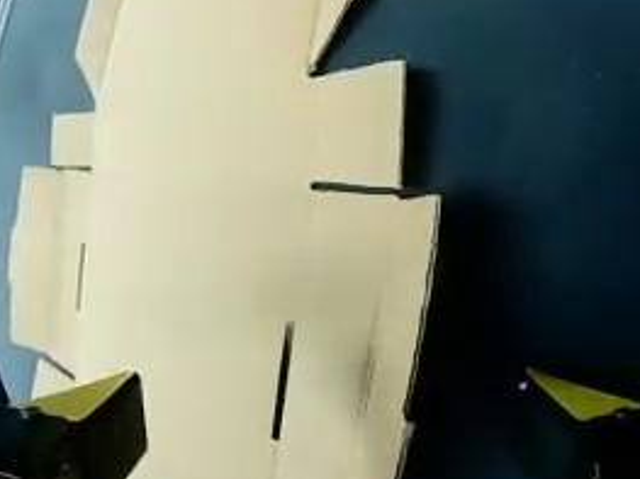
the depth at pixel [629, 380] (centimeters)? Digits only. 10.2
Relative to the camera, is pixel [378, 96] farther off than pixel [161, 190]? no
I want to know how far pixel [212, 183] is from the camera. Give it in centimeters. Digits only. 20.7
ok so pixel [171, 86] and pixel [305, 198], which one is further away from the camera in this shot pixel [171, 86]
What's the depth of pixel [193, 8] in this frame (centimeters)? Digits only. 22.9
